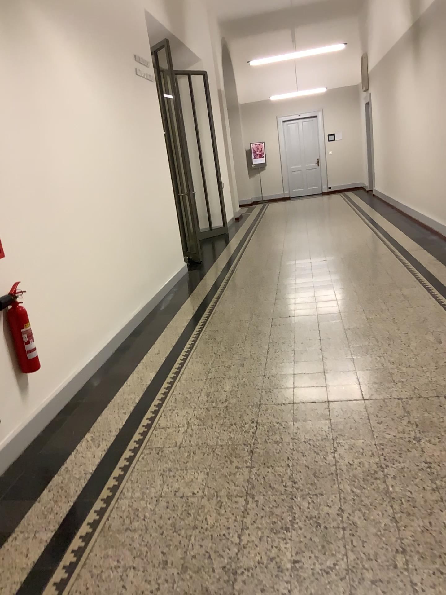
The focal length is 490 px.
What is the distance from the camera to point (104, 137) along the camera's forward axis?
14.9ft

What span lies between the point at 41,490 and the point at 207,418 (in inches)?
37.5

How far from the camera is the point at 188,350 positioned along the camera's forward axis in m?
4.00

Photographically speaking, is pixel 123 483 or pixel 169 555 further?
pixel 123 483

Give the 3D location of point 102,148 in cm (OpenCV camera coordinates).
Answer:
(-108, -128, 445)

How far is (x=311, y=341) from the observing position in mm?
3816

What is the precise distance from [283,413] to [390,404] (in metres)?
0.59

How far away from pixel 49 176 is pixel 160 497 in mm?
2288

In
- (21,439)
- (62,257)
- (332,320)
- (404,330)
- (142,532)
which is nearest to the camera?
(142,532)

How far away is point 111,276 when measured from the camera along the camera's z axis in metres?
4.33

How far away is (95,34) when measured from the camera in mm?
4578

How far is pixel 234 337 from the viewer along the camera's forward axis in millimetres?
4141

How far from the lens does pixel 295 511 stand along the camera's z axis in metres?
2.04

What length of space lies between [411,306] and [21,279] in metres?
3.10

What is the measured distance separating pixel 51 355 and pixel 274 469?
66.7 inches

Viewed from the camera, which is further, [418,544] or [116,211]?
[116,211]

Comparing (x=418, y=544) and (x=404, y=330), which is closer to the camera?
(x=418, y=544)

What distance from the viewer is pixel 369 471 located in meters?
2.20

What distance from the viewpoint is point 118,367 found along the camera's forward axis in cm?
390

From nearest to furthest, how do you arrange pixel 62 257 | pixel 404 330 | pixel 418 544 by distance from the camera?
1. pixel 418 544
2. pixel 62 257
3. pixel 404 330

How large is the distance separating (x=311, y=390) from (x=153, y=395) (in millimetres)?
1046

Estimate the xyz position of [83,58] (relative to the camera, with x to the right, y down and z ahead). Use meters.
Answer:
(-1.19, -2.01, 4.26)

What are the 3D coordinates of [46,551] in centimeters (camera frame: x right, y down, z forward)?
(-71, 106, 201)
